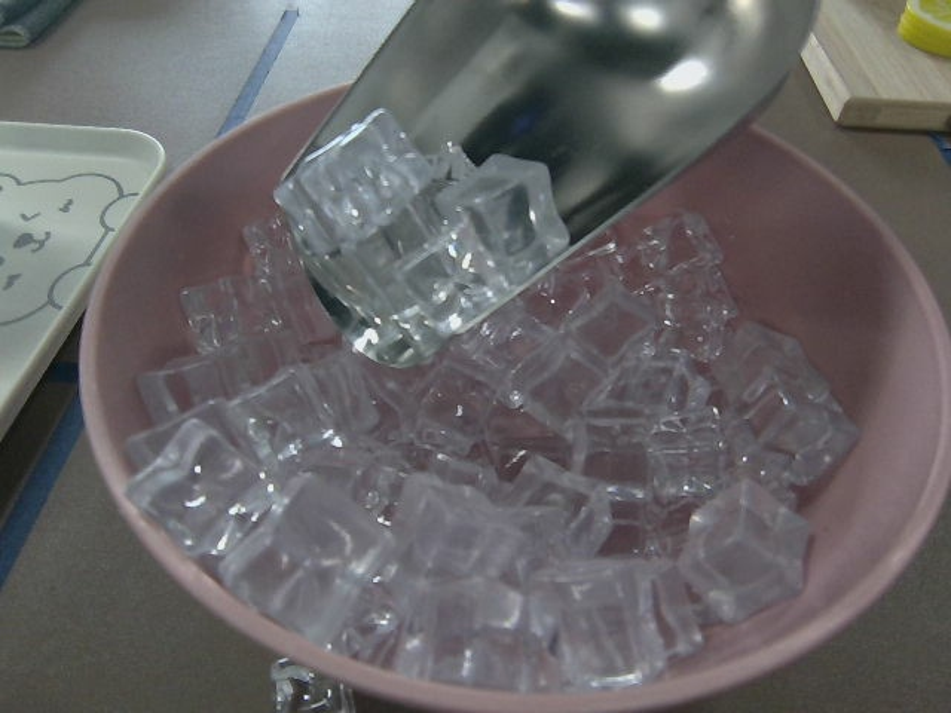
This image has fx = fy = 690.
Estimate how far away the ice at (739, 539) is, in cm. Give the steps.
Actual size: about 2.8 cm
Edges: (712, 499), (779, 600)
Size in pixels = sqrt((779 - 712)^2 + (600 - 499)^2) = 121 px
Distance from the camera = focal length * actual size / size in pixels = 690 * 2.8 / 121 = 16.0 cm
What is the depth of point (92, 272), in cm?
28.7
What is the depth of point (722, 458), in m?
0.189
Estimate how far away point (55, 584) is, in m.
0.212
